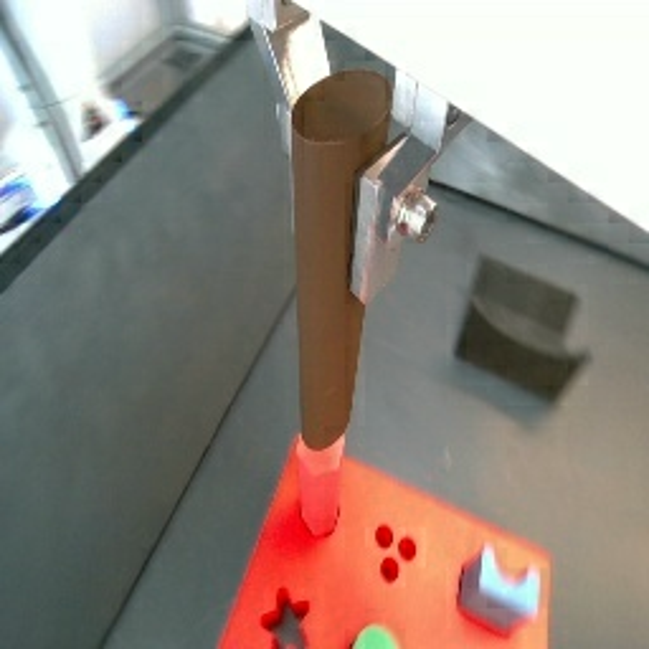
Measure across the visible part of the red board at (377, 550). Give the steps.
True span: about 23.5 cm
Edges: (257, 550), (538, 550)
Span in the image = 538 - 257 = 281 px
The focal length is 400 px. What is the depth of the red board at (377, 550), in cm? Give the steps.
Depth = focal length * true span / span in the image = 400 * 23.5 / 281 = 33.5 cm
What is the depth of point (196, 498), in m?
0.40
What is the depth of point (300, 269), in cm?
15.1
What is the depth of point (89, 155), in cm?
50.9
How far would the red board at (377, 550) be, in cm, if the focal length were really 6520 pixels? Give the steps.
Depth = focal length * true span / span in the image = 6520 * 23.5 / 281 = 545.3 cm
